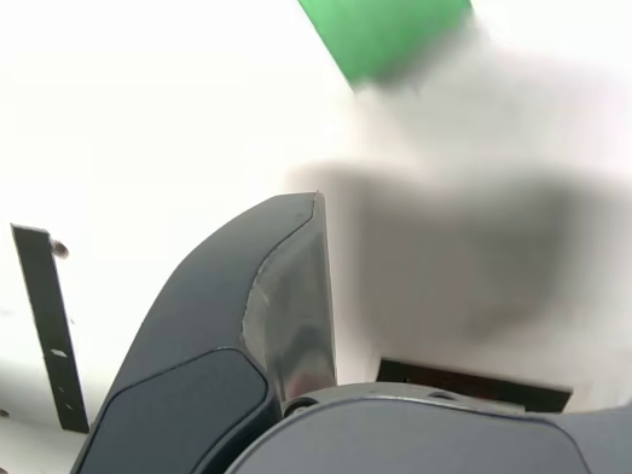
more remote of the spot at pixel (382,213) and the spot at pixel (436,7) ... the spot at pixel (382,213)
depth at the spot at pixel (87,366) ... 27.1 centimeters
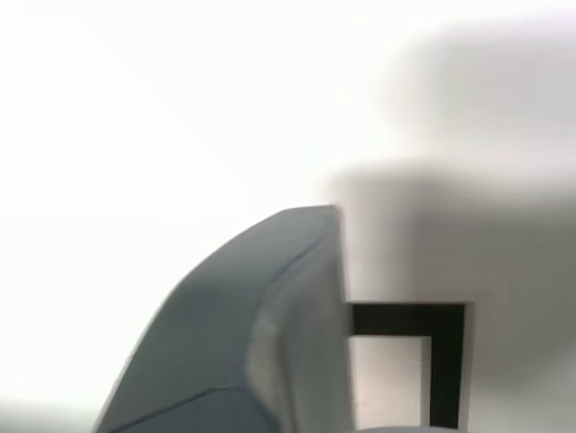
more remote of the spot at pixel (354,352) and the spot at pixel (9,347) ... the spot at pixel (9,347)
depth at the spot at pixel (440,257) ... 21.6 centimeters
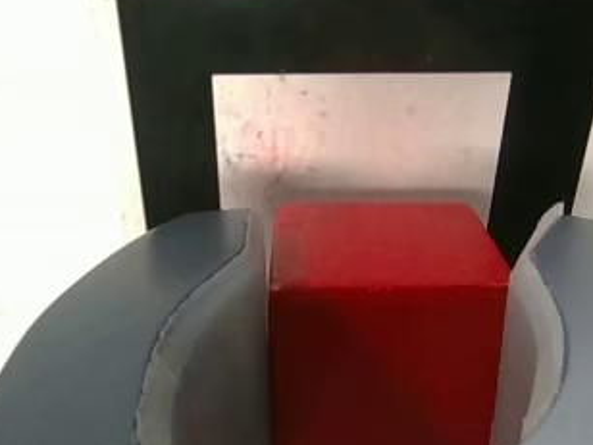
more remote of the spot at pixel (97,432) and the spot at pixel (491,149) ... the spot at pixel (491,149)
depth at the spot at pixel (532,31) ... 15.2 centimeters
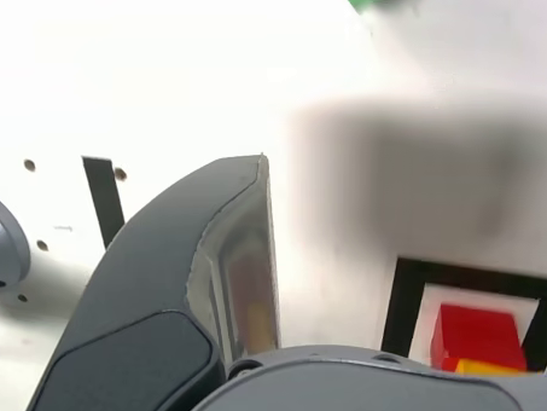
more remote of the spot at pixel (510,323) and the spot at pixel (145,386) ... the spot at pixel (510,323)
depth at the spot at pixel (442,300) ... 27.6 centimeters
